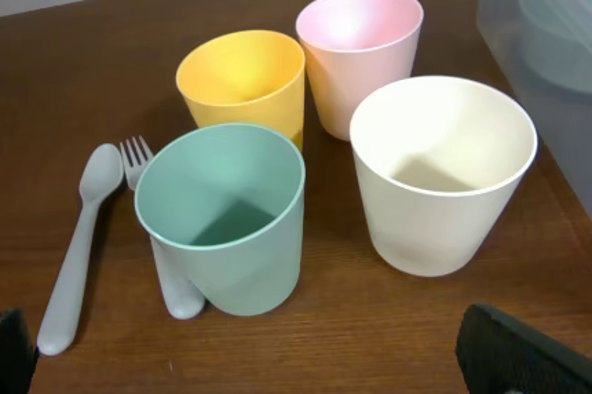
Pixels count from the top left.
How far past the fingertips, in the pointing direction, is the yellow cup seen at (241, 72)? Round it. 23 cm
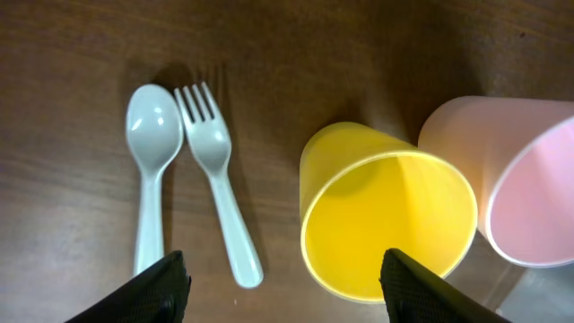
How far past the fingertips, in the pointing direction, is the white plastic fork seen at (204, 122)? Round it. 10 cm
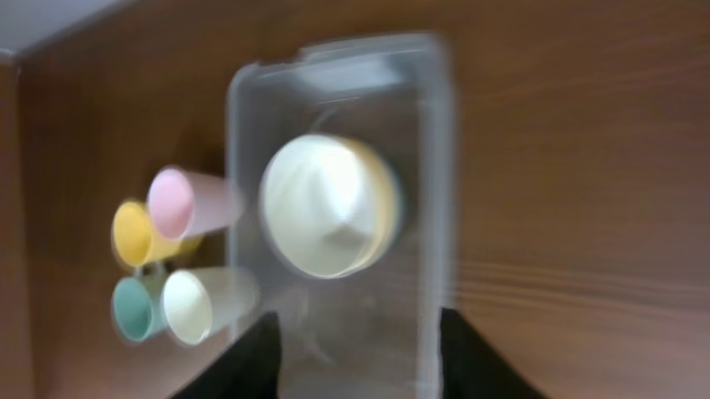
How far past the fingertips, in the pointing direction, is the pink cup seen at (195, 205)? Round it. 26 cm
